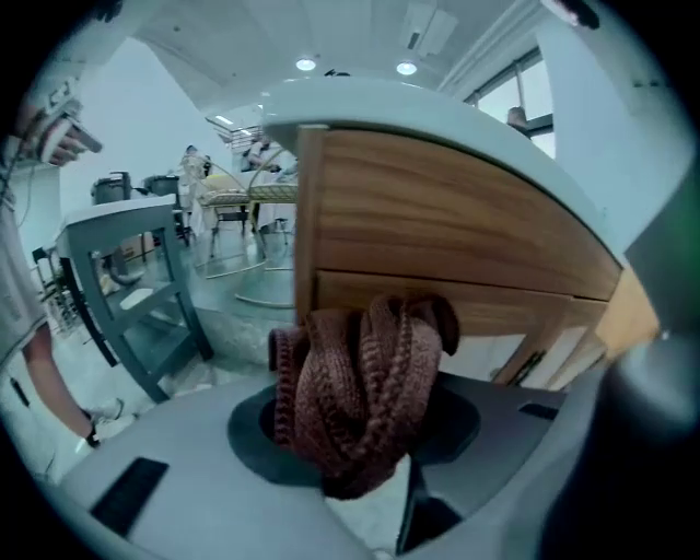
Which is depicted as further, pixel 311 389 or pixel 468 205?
pixel 468 205

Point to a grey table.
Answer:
(131, 251)

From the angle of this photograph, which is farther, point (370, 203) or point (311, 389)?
point (370, 203)

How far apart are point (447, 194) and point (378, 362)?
0.381ft

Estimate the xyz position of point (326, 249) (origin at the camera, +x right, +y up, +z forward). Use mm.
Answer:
(-16, 21, 108)

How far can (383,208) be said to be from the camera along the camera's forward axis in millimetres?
100

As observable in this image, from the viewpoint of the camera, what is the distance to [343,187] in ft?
0.32

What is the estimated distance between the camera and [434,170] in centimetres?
9.1

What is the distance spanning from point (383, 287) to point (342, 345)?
49 millimetres

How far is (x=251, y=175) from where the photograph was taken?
0.91 meters

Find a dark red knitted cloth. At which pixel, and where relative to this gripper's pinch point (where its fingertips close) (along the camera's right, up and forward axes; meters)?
(362, 394), offset (-0.002, -0.004, -0.035)

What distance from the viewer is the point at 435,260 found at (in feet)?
0.36

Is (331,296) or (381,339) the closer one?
(381,339)

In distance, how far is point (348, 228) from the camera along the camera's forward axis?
0.10 meters

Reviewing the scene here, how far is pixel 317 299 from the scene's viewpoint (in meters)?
0.12

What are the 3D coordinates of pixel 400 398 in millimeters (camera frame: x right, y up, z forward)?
(23, -55, 67)

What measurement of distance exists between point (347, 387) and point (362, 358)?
0.056 feet

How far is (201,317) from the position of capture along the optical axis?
0.60 metres

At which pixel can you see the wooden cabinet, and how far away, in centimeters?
(438, 230), 10.4 centimeters

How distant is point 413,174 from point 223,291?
94.5cm
